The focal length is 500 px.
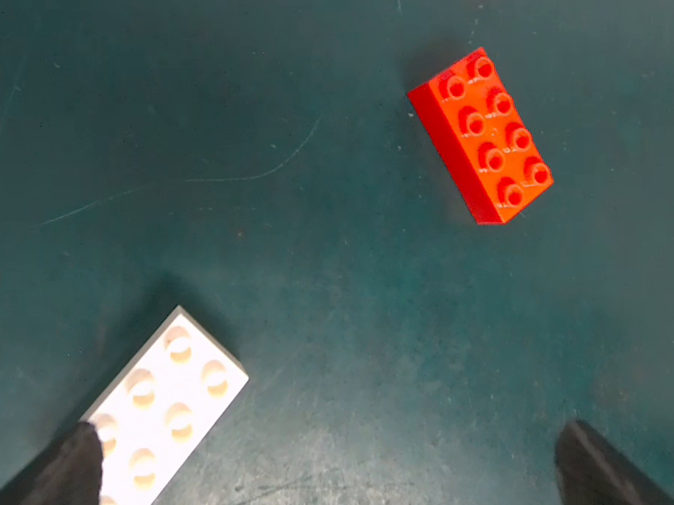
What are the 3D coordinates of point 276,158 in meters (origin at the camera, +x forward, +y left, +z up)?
(0.190, 0.024, 0.035)

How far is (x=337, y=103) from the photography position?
19.7 cm

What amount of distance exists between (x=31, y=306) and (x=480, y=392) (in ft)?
0.57

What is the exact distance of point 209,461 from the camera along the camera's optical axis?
18.6 cm

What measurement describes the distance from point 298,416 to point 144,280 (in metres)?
0.07

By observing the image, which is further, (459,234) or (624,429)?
(624,429)

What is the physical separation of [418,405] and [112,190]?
0.14 metres

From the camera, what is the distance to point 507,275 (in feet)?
0.74

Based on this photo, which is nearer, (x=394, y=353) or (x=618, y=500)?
(x=618, y=500)

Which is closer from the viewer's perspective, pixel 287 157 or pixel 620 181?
pixel 287 157

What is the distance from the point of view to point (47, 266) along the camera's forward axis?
0.17 metres

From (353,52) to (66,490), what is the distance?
6.61 inches

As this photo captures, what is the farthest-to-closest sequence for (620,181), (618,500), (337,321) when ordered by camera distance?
(620,181) > (337,321) > (618,500)

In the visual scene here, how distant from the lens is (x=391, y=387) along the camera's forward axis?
0.680 feet

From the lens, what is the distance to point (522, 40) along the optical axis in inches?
8.86

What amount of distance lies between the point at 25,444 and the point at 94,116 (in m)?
0.10

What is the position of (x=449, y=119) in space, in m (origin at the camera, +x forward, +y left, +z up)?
(0.196, -0.045, 0.051)

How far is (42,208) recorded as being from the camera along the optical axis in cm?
16.5

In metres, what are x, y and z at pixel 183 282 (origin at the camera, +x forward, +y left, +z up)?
(0.180, 0.055, -0.009)

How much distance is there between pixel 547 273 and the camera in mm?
231

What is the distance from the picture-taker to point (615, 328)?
244 mm

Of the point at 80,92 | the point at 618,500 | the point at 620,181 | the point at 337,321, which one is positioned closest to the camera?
the point at 618,500

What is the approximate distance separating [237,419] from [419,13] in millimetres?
171
